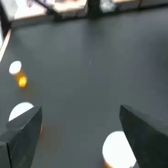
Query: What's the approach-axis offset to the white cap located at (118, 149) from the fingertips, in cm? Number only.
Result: 7.0
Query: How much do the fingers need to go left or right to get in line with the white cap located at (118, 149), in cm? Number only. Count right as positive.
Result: 6.3
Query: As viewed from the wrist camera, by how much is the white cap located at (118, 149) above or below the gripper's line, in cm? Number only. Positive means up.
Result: -10.3
